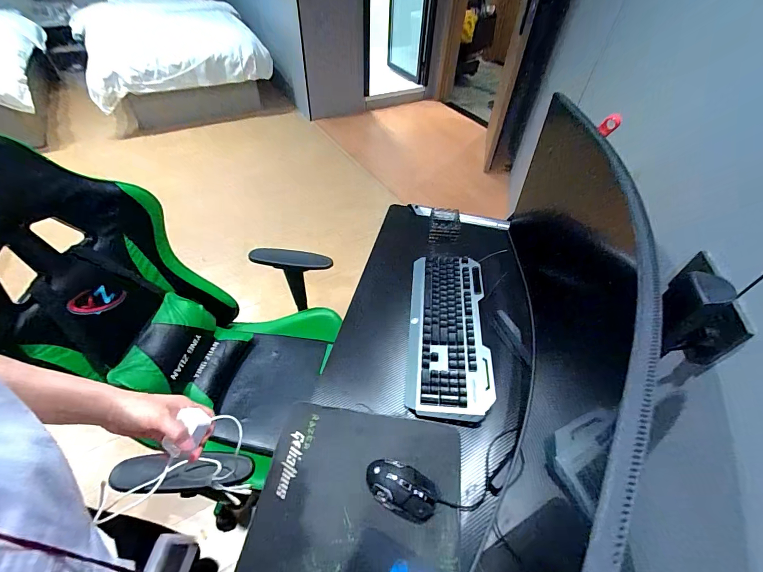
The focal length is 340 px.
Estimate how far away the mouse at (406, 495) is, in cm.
58.8
